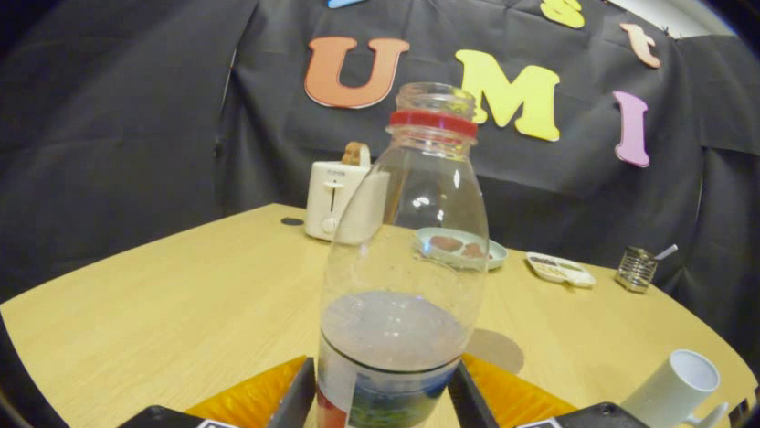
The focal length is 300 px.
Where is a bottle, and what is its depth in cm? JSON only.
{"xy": [410, 242], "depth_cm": 8.8}
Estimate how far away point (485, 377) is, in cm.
11.2
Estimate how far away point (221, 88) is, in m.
0.68
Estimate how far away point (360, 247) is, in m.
0.09
